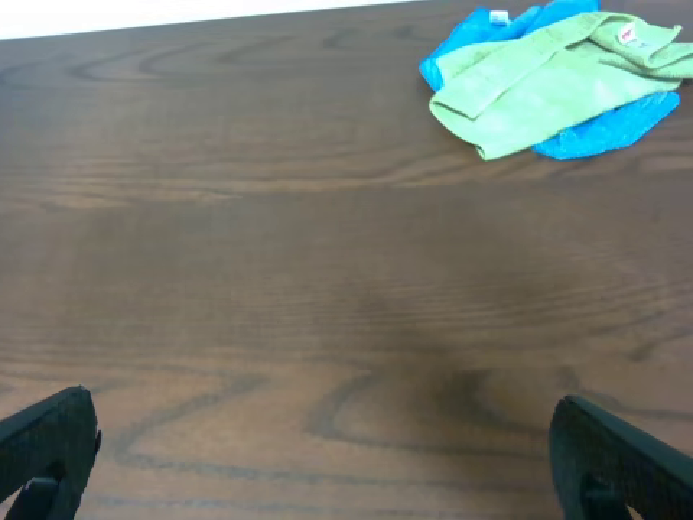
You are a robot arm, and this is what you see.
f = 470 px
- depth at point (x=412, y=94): 51.6cm
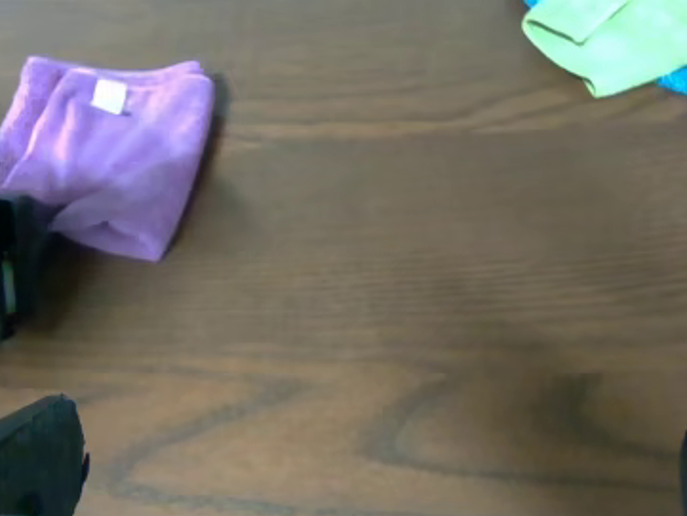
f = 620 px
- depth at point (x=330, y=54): 49.1cm
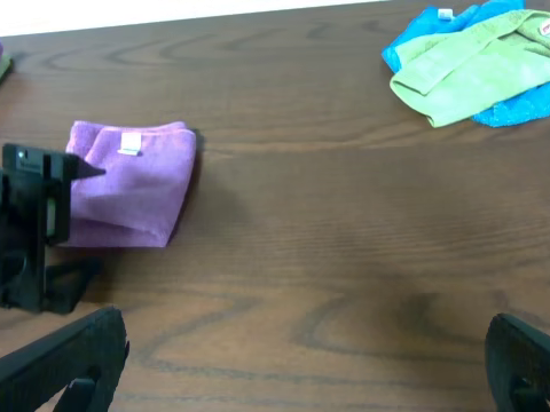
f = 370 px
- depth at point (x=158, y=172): 42.2cm
